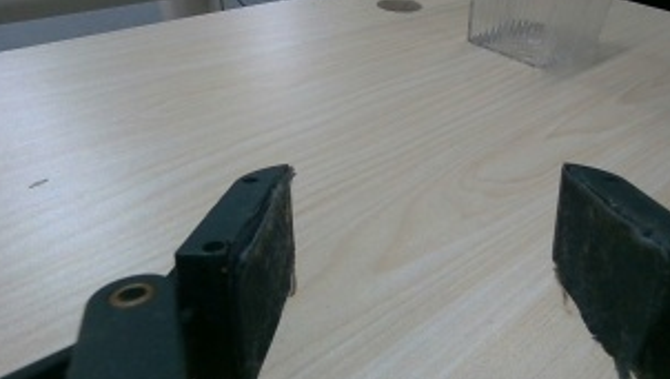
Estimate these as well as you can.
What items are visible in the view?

Two dark gripper fingers, a wood-grain table, a clear container.

Find the distance between the spot at x=167, y=209 and the camera.

9.4 inches.

How much distance separates the camera from the point at x=396, y=5?

19.8 inches.

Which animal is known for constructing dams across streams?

The beaver is known for constructing dams across streams.

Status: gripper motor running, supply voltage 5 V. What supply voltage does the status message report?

5 V.

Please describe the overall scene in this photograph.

The photograph shows a pale wood-grain tabletop viewed from between two dark gripper fingers. A clear, ribbed container stands near the upper right, and a small dark mark is visible on the left side of the surface. The area between the fingers is empty.

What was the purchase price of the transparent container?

The photograph cannot reveal its price.

Give me the range from the camera to the spot at x=413, y=289.

7.8 inches.

Give the depth of the spot at x=54, y=123 relative to the camera.

11.8 inches.

